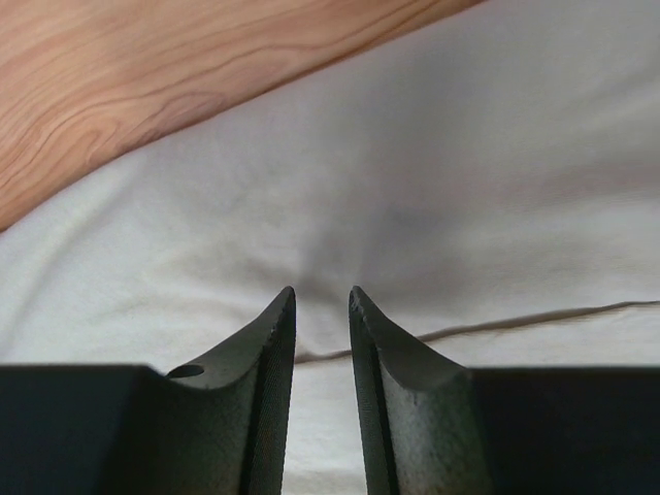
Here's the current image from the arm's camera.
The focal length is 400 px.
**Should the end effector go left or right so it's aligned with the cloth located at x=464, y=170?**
Right

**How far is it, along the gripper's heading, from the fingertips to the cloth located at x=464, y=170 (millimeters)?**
Roughly 15 mm

